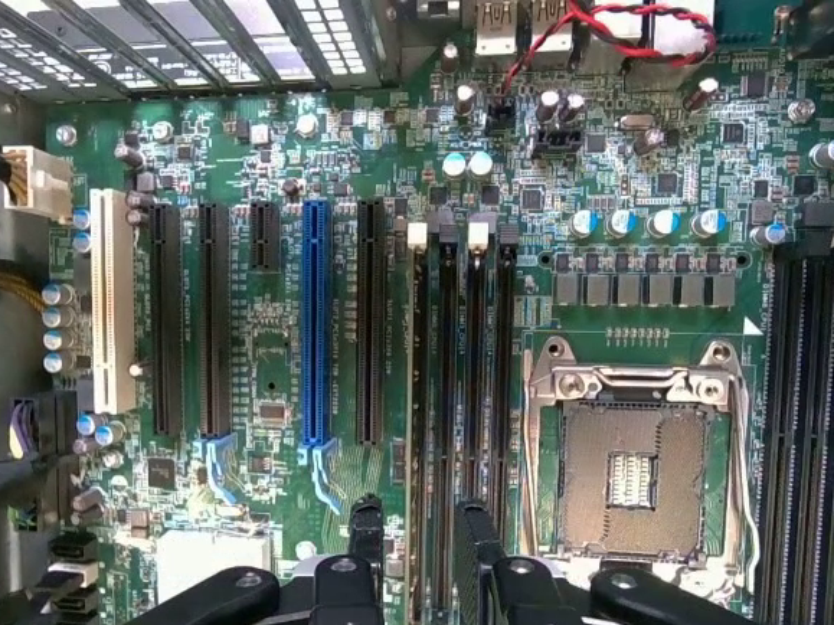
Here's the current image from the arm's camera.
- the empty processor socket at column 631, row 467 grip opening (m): 0.048
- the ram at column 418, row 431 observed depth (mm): 210
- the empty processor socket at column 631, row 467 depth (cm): 20.1
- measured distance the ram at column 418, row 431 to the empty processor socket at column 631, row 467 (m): 0.077
